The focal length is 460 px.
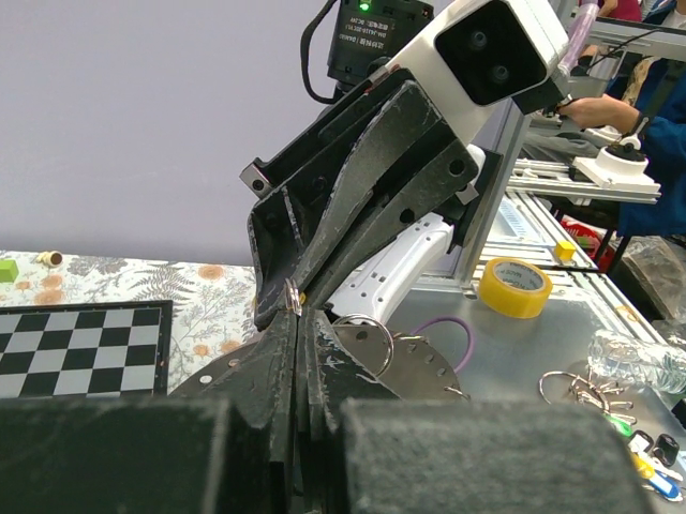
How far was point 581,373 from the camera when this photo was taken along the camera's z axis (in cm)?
66.6

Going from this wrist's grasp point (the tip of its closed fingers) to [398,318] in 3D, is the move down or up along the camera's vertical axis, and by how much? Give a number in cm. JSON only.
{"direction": "down", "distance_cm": 7.3}

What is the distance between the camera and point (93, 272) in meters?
0.696

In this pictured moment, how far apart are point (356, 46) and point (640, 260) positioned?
2228 millimetres

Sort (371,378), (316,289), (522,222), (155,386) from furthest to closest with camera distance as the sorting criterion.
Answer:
(522,222) > (155,386) > (316,289) > (371,378)

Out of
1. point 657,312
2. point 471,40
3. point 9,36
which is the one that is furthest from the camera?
point 657,312

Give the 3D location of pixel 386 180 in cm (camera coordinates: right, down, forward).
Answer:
(1.9, -3.4, 20.5)

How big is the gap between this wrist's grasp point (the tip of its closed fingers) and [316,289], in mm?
29

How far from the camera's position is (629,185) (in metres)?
1.214

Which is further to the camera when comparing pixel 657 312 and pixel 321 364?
pixel 657 312

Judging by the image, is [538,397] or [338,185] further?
[538,397]

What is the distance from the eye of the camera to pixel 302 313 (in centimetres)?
13.6

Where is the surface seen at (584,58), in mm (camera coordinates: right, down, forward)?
(408, -337, 810)

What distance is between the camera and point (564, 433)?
3.3 centimetres

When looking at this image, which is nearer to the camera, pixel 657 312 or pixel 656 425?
pixel 656 425

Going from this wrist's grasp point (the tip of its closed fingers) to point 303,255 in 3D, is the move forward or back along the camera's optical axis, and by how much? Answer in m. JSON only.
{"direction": "forward", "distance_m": 0.031}

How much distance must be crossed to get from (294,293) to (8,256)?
2.461 ft

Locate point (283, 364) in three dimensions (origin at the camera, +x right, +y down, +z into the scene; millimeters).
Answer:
(-12, 22, 95)

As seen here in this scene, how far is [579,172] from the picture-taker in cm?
127.5

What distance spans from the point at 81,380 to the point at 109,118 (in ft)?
1.218

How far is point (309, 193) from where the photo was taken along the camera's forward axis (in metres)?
0.221

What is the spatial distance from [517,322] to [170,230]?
1.894 feet

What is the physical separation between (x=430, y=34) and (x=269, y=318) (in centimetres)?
14.7

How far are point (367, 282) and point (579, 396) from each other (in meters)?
0.349

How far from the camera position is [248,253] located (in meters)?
0.786

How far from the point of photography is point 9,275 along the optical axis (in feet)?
2.128

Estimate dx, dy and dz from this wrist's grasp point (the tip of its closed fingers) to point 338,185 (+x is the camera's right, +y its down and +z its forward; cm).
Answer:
(1.1, -4.9, 4.0)
